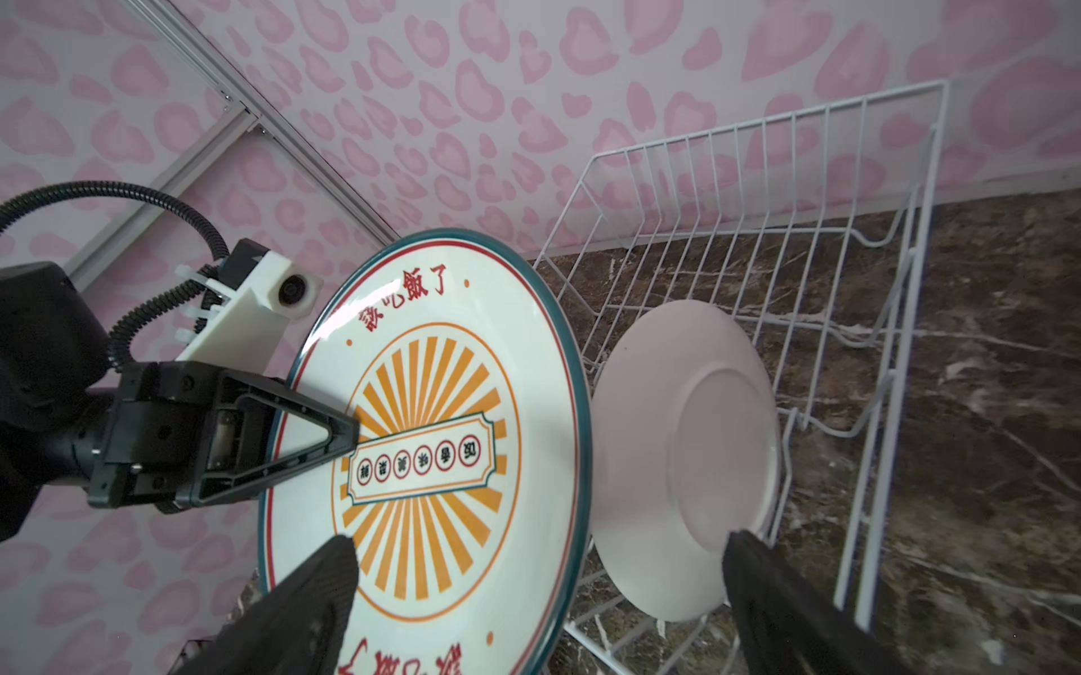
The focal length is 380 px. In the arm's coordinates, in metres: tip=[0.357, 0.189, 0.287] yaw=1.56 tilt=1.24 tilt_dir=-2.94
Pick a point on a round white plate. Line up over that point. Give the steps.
Round white plate: pixel (684, 411)
Spot straight below the gripper: (582, 575)
Error right in the picture ~ 0.029 m
Error up in the picture ~ 0.092 m
Picture right, in the arm's axes = (cos(yaw), sin(yaw)) = (cos(1.56), sin(1.56)) = (0.011, 1.000)
Picture up, in the arm's axes = (-sin(yaw), cos(yaw)) = (-1.000, 0.011)
Move = error right * picture right + error up * picture up = 0.029 * (0.011, 1.000) + 0.092 * (-1.000, 0.011) = (-0.092, 0.030) m
Goal = tip + move = (0.357, 0.189) + (-0.092, 0.030) = (0.265, 0.219) m
Distance to move = sqrt((-0.092)**2 + 0.030**2) = 0.097 m
Lined up already (within 0.02 m)? 0.097 >= 0.02, so no
